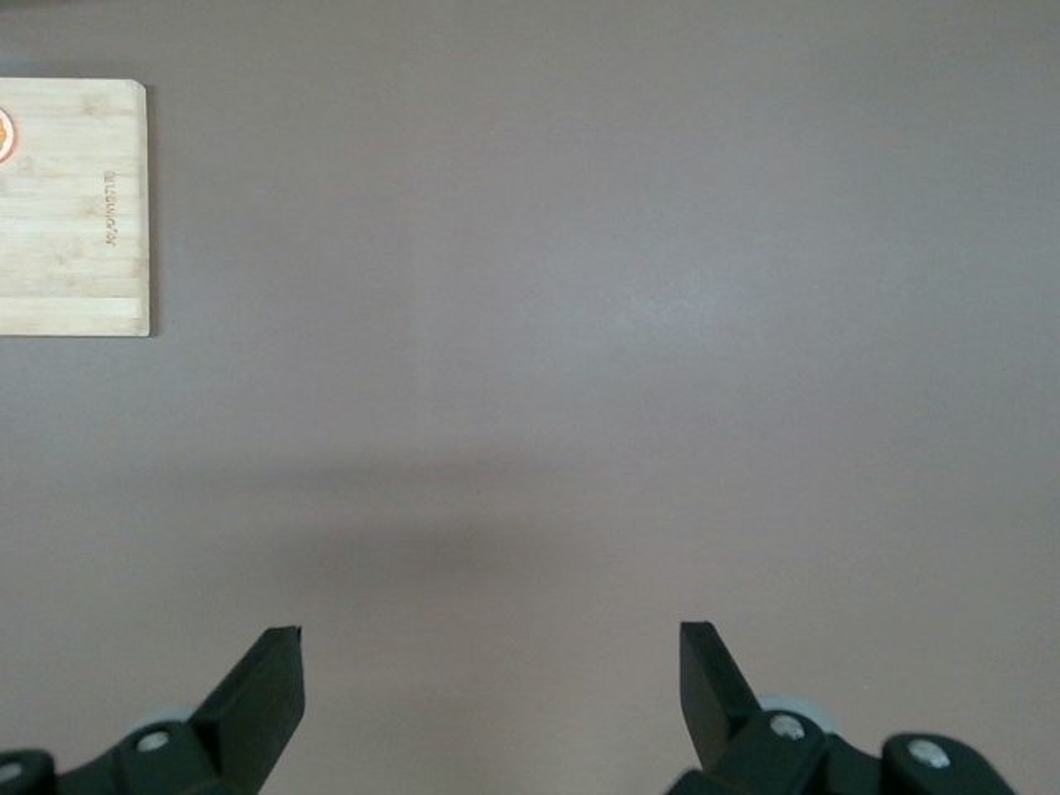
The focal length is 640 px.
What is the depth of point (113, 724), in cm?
64.4
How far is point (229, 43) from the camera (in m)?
0.605
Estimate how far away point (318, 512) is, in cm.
62.8
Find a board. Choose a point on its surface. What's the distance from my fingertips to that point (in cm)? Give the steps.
Where the fingertips would meet: at (492, 633), depth ≈ 16.4 cm
Board: at (75, 244), depth ≈ 60.3 cm
Ahead = object depth - fingertip depth = 60.3 - 16.4 = 43.9 cm
Right of the fingertips ≈ -42.6 cm
Down from the fingertips ≈ -20.8 cm
Total distance = √(ahead² + right² + down²) = √(43.9² + (-42.6)² + (-20.8)²) = 64.6 cm
